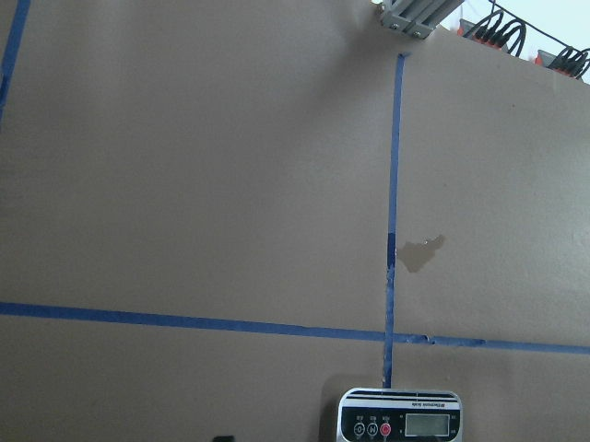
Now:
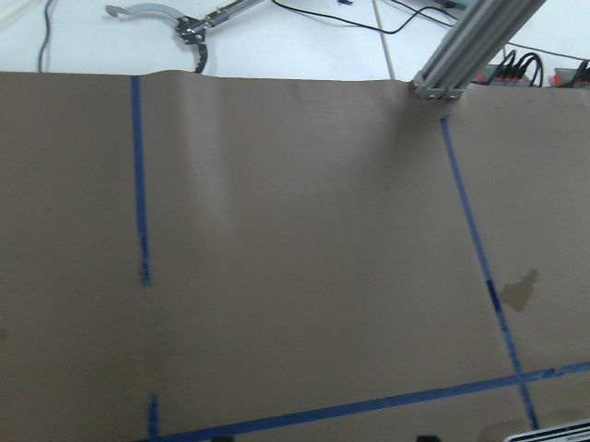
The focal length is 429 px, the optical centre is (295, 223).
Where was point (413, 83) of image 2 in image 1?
[381, 6]
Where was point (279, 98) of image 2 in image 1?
out of view
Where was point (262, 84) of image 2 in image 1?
out of view
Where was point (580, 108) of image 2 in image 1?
[549, 92]
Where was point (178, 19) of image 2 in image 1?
out of view
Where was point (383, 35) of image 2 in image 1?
out of view
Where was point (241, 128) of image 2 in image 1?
out of view
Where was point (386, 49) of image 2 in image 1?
out of view
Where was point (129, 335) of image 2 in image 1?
out of view
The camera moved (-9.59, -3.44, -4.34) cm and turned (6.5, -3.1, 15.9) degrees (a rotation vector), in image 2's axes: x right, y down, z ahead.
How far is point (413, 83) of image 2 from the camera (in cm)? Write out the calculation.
In image 1: (381, 6)
Lens distortion: small
Corrected for the turn = (381, 6) rotated by (-6.5, 3.1, -15.9) degrees = (346, 45)
Shift in x = 346 - 413 = -67 px
Pixels from centre = 346 - 295 = 51 px
Depth = (focal length * move right - pixels from centre * move ahead) / shift = (429 * (-9.59) - 51 * (-4.34)) / (-67) = (-4114.11 - (-221.34)) / (-67) = -3892.77 / (-67) = 58.1 cm
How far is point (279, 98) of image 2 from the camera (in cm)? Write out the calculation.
In image 1: out of view, so can't triangulate
Depth ≈ 53.8 cm
